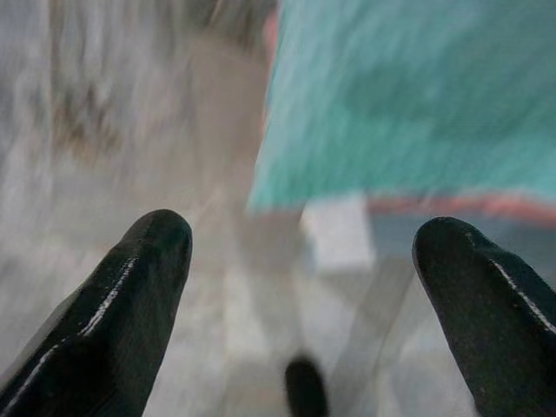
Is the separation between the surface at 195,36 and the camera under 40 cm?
No
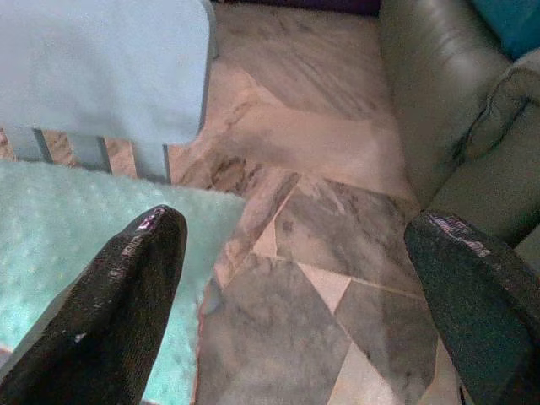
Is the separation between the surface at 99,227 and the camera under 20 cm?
No
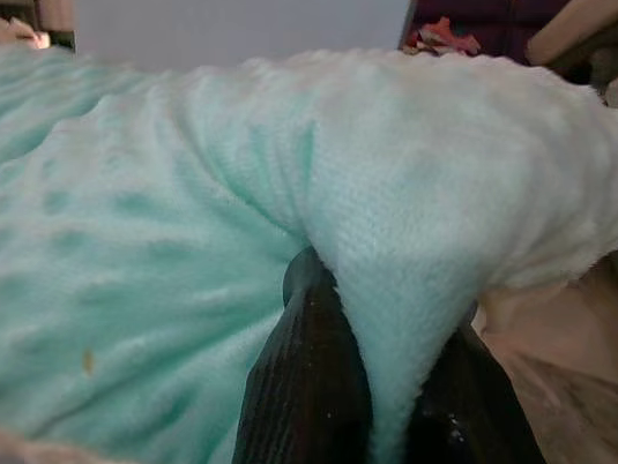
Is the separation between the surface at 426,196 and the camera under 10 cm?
Yes
